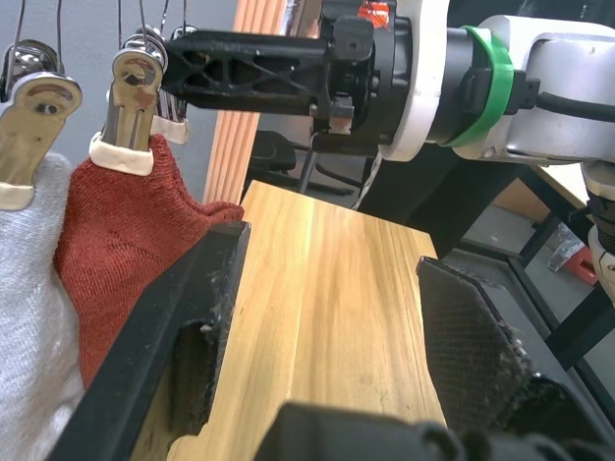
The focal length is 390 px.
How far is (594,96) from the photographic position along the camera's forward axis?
0.487 feet

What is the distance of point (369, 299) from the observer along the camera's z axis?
1.389 feet

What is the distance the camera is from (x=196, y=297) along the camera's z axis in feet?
0.215

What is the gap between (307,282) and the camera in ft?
1.430

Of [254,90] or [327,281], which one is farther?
[327,281]

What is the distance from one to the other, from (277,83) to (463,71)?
0.228 ft

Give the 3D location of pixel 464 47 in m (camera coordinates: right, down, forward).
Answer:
(0.059, -0.068, 0.144)

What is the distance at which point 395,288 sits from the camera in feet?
1.451

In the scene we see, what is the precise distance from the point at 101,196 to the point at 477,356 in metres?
0.109

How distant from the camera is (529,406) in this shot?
0.060 metres

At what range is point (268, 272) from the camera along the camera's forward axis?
1.458ft

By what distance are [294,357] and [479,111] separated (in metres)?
0.275

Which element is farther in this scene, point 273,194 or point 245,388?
point 273,194

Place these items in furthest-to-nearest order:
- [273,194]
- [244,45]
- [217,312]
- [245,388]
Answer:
[273,194] > [245,388] > [244,45] > [217,312]

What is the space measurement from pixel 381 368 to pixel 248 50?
12.13 inches

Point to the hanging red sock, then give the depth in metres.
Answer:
[122,233], 0.124 metres

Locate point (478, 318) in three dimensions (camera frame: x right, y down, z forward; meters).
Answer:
(0.032, 0.016, 0.072)

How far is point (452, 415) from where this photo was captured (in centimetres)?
7.7
